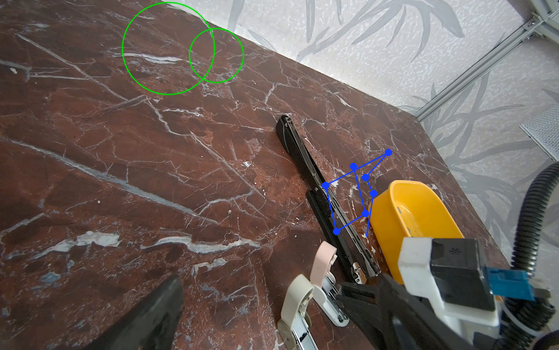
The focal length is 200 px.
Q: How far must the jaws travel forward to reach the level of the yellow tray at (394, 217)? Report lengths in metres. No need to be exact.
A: 0.18
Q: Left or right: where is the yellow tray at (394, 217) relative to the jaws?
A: right
